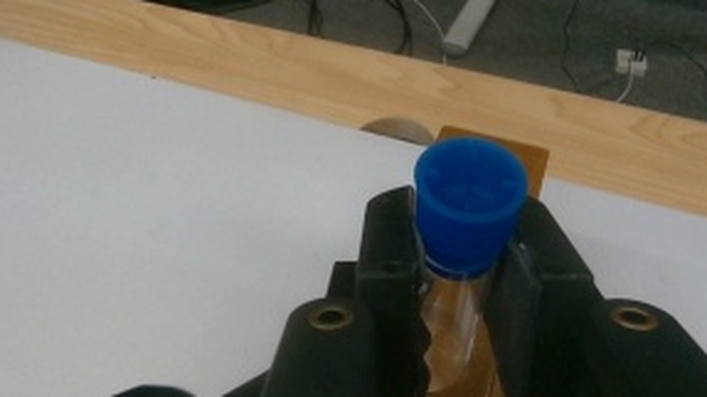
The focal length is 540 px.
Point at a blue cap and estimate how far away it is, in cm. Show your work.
Position in the image: (469, 176)
Edge pixels: (470, 139), (470, 277)
Apparent size = 277 − 139 = 138 px
Physical size ≈ 2.2 cm
Depth = focal length × physical size ÷ apparent size = 540 × 2.2 ÷ 138 = 8.6 cm
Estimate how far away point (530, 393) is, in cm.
8.0
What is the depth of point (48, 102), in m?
0.31
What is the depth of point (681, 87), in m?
1.31
